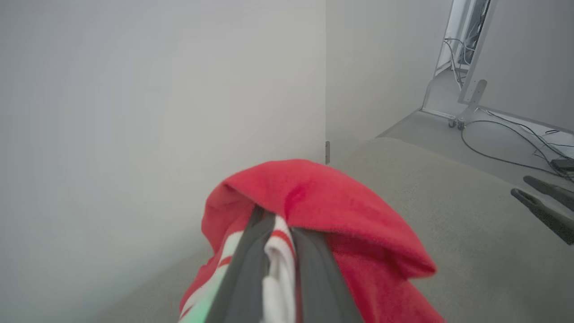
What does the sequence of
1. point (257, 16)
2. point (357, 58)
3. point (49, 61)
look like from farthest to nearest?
point (357, 58) → point (257, 16) → point (49, 61)

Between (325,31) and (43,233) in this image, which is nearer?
(43,233)

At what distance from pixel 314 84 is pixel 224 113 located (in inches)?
10.19

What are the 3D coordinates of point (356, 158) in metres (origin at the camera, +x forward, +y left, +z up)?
(0.599, -0.194, -0.009)

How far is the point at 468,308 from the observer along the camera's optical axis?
29.9 cm

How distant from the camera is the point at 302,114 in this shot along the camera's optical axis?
60.8 cm

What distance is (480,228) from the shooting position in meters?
0.395

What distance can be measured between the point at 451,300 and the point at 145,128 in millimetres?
556

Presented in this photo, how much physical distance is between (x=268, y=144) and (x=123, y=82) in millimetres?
330

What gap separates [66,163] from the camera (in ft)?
1.080

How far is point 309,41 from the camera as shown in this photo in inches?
20.34

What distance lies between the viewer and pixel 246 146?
1.761ft

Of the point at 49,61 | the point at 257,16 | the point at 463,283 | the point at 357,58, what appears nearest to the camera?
the point at 49,61

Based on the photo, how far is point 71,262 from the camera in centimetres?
39.8

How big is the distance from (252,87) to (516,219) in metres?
0.586

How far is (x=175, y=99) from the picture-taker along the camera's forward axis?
38.9 centimetres

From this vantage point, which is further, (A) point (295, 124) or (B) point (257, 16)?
(A) point (295, 124)

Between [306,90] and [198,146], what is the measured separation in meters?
0.303

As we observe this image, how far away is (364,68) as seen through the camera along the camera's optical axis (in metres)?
0.698

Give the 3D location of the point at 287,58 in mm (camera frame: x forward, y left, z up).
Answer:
(500, -4, 218)

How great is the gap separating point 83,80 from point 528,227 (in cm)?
78.3

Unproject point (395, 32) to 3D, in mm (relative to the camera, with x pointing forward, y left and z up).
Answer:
(725, -370, 410)
